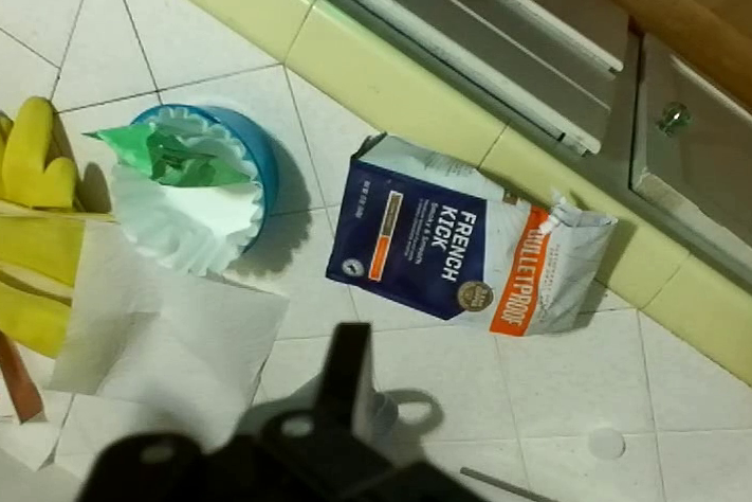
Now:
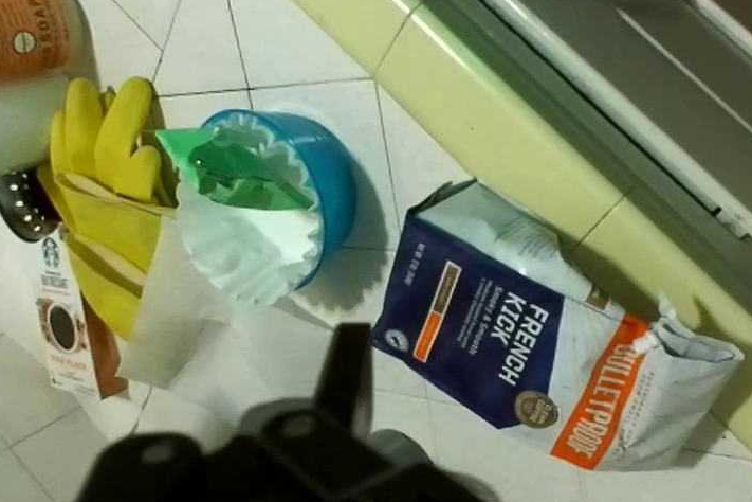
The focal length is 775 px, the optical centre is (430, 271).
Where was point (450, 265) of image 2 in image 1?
[393, 194]
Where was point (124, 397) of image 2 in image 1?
[40, 420]
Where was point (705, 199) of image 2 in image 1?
[552, 129]
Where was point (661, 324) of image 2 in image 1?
[558, 208]
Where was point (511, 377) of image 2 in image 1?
[452, 275]
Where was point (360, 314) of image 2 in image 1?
[290, 272]
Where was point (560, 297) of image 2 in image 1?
[483, 201]
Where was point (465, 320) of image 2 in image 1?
[409, 237]
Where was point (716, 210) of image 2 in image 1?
[561, 136]
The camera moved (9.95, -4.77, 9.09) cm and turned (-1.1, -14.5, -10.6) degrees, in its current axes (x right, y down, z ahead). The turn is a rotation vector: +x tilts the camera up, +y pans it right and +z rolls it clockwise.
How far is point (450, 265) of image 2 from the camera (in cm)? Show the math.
Match in image 1: (393, 194)
Lens distortion: small
With the camera's turn undone = (393, 194) rotated by (1.1, 14.5, 10.6) degrees = (607, 190)
Shift in x = 607 - 450 = 157 px
Pixels from centre = 607 - 430 = 177 px
Depth = (focal length * move right - pixels from centre * move ahead) / shift = (775 * 9.95 - 177 * 9.09) / 157 = (7711.25 - 1608.93) / 157 = 6102.32 / 157 = 38.9 cm
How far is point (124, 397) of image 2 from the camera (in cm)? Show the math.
Match in image 1: (40, 420)
Lens distortion: small
With the camera's turn undone = (40, 420) rotated by (1.1, 14.5, 10.6) degrees = (245, 342)
Shift in x = 245 - 124 = 121 px
Pixels from centre = 245 - 430 = -185 px
Depth = (focal length * move right - pixels from centre * move ahead) / shift = (775 * 9.95 - (-185) * 9.09) / 121 = (7711.25 - (-1681.65)) / 121 = 9392.9 / 121 = 77.6 cm
